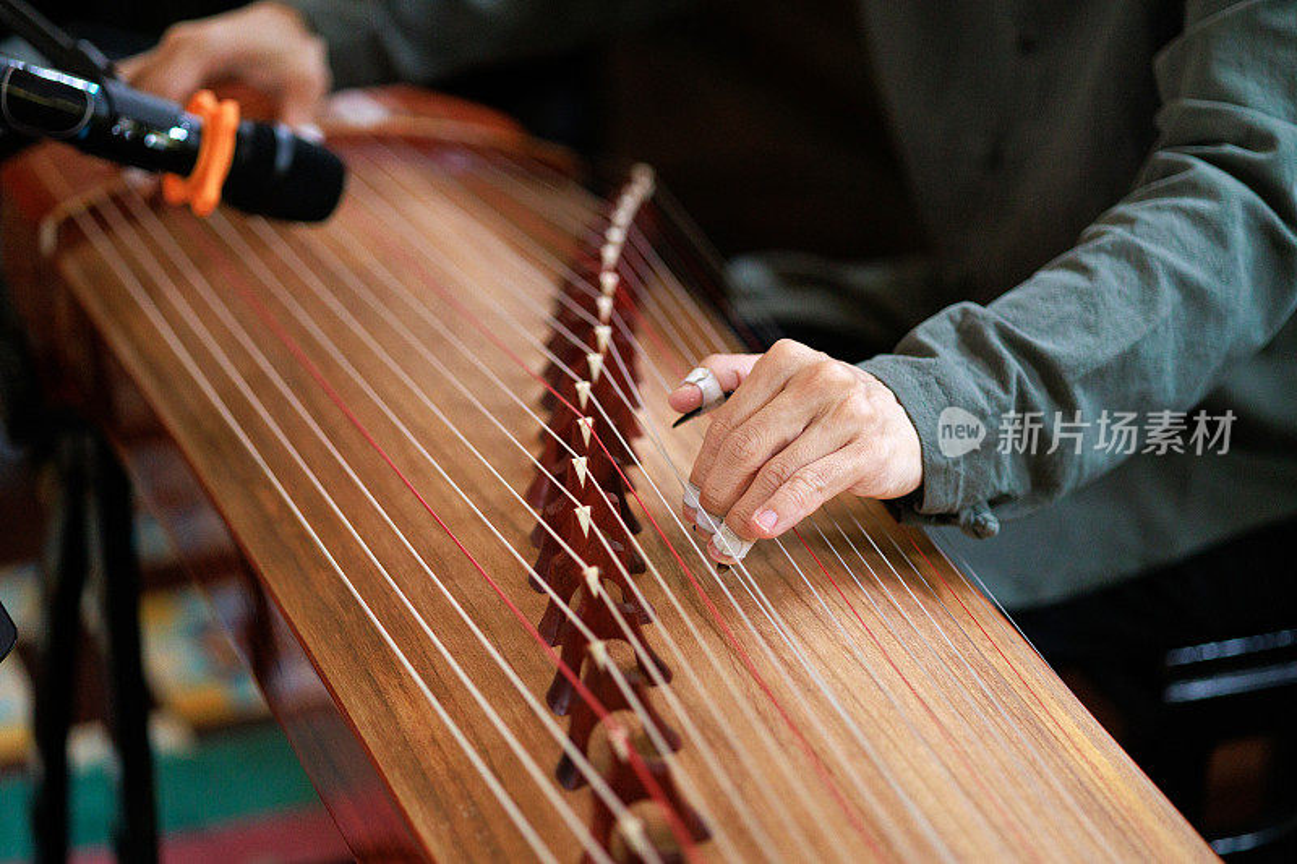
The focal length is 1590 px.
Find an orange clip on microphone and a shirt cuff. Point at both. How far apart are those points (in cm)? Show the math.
Orange clip on microphone: at (208, 156), depth ≈ 88.8 cm
Shirt cuff: at (937, 459), depth ≈ 82.5 cm
Difference across the image ≈ 43.0 cm
Depth difference = 88.8 - 82.5 = 6.3 cm
Distance = √(difference across the image² + depth difference²) = √(43.0² + 6.3²) = 43.5 cm
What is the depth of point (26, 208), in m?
1.13
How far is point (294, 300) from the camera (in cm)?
108.2
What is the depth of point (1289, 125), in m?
0.87
